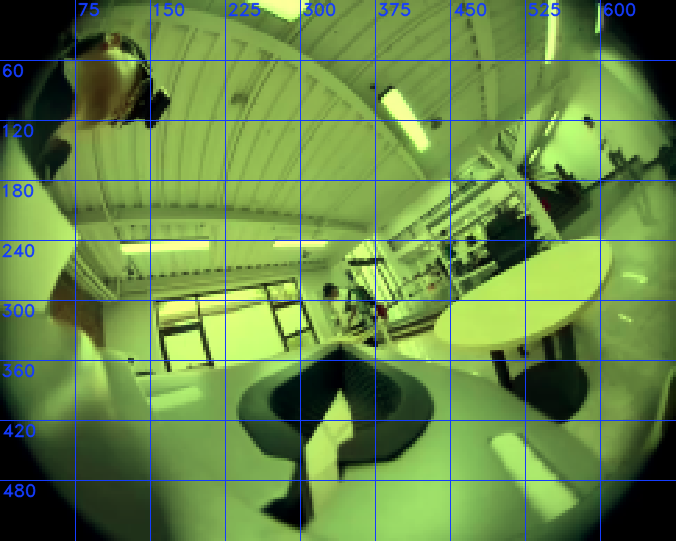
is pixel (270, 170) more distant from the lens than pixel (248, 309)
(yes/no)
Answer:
no
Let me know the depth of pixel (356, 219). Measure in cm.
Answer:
around 370 cm
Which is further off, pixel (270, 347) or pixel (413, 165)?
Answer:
pixel (270, 347)
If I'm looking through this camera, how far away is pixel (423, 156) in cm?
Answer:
around 247 cm
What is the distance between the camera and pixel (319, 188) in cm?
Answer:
around 233 cm
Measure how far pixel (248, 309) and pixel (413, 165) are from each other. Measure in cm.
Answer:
around 474 cm
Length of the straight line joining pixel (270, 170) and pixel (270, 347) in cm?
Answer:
around 379 cm
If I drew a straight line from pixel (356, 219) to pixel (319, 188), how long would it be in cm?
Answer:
around 154 cm
